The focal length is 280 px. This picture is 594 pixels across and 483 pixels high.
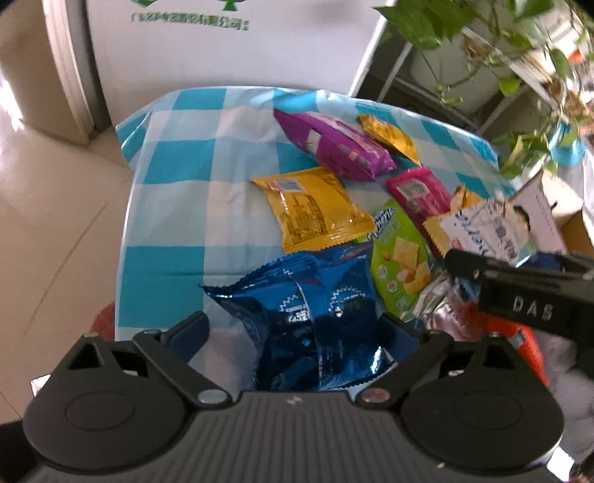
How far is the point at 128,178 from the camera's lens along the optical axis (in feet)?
1.679

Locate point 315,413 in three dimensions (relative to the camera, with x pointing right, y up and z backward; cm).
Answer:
(0.5, -3.7, -5.4)

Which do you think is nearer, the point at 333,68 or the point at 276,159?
the point at 276,159

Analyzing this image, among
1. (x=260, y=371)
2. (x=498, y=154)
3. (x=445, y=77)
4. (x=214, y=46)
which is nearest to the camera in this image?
(x=260, y=371)

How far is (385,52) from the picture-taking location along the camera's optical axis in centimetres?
45.4

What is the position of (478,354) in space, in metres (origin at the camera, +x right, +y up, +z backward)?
(0.059, -0.033, -0.069)

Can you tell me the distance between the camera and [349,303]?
4.41 inches

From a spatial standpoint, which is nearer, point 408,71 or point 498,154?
point 498,154

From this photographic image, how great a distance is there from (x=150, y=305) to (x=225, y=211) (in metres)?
0.082

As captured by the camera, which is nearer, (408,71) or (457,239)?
(457,239)

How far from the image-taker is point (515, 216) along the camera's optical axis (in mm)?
163

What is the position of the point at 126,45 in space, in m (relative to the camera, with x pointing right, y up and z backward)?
(-0.297, 0.361, -0.317)

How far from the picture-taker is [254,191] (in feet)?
0.671

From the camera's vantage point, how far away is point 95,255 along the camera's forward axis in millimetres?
428

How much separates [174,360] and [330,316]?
6.1 centimetres

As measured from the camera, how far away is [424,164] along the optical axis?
0.928 feet

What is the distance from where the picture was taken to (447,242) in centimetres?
16.9

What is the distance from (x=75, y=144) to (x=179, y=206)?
0.642 m

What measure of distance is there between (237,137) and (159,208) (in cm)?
10.0

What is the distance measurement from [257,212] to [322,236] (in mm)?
54

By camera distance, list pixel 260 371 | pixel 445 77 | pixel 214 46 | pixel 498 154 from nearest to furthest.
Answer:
pixel 260 371 < pixel 214 46 < pixel 498 154 < pixel 445 77

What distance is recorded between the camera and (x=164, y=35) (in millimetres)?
293

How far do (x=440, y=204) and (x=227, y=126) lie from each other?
21.4 cm
